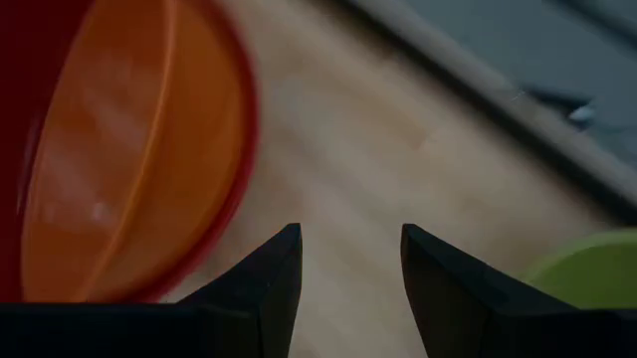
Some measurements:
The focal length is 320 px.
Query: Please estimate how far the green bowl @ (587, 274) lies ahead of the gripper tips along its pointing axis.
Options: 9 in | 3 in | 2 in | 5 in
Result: 3 in
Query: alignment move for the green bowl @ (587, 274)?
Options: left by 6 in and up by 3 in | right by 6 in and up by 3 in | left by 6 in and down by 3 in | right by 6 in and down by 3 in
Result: right by 6 in and down by 3 in
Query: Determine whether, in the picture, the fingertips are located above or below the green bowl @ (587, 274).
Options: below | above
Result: above
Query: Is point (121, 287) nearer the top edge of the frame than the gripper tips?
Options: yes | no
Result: no
